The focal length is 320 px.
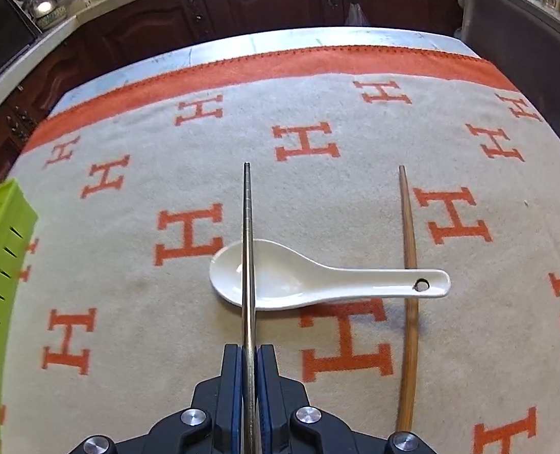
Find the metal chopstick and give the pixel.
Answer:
[246,235]

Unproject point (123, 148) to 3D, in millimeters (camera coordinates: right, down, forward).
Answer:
(-148, -82, 270)

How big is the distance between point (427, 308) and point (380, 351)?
36 millimetres

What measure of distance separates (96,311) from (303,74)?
0.29 meters

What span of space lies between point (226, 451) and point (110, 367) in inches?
4.97

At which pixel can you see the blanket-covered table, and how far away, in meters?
(141, 174), 0.242 meters

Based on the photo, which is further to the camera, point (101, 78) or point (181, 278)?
point (101, 78)

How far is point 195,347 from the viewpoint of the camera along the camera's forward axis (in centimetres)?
15.4

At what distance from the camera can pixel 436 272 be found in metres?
0.14

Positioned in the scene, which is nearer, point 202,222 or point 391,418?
point 391,418

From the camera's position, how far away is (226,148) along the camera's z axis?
244 millimetres

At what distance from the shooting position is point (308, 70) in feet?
1.01

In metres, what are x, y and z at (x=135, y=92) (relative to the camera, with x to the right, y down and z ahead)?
(-0.175, -0.179, 0.342)

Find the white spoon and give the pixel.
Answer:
[284, 281]

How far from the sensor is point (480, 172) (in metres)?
0.21

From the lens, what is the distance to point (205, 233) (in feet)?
0.65

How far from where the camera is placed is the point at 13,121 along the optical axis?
1.394 feet

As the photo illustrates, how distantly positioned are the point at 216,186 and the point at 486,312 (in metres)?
0.20

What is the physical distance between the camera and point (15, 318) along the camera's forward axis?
0.578 ft
